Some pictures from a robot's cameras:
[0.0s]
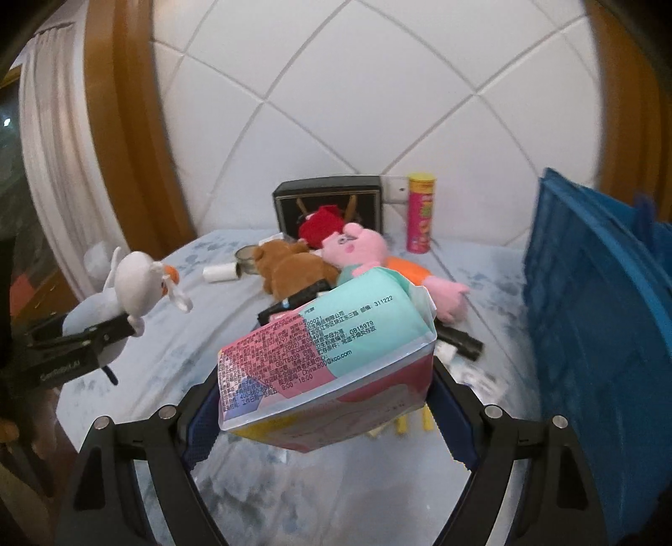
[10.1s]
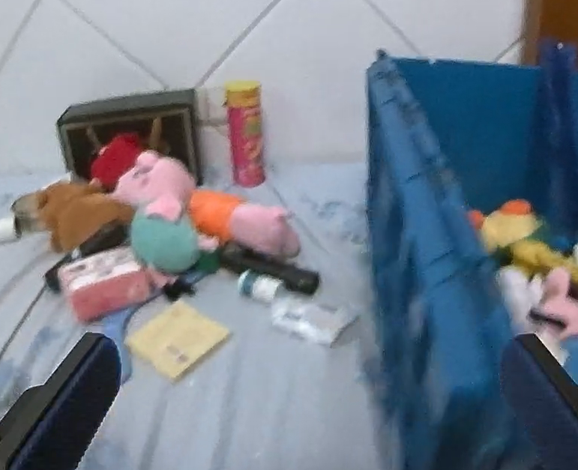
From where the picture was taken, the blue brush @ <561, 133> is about 53.7 cm away.
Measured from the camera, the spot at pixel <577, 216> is 49.4 cm away.
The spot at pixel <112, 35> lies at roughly 87.3 cm from the camera.
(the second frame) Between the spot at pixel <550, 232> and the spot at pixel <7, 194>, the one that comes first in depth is the spot at pixel <550, 232>.
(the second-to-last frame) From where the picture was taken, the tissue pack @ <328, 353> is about 8.2 cm away.
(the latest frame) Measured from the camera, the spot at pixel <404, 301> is 30.4 cm away.
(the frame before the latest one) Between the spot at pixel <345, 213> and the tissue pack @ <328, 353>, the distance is 58.5 cm.
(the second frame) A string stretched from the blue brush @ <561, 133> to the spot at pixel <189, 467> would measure 61.1 cm.
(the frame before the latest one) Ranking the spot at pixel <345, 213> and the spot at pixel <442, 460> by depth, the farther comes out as the spot at pixel <345, 213>.
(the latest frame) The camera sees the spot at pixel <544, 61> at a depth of 58.0 cm.
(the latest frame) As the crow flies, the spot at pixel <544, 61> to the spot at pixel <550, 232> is 25.8 cm.
